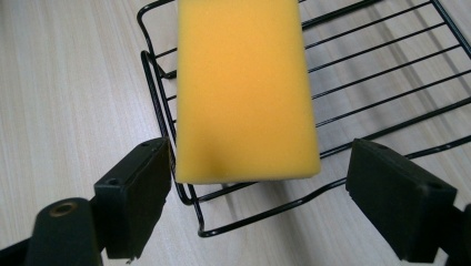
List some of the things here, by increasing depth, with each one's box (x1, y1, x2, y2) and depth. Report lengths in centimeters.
1. yellow sponge: [177, 0, 320, 184]; 11.7 cm
2. black wire rack: [138, 0, 471, 237]; 16.7 cm

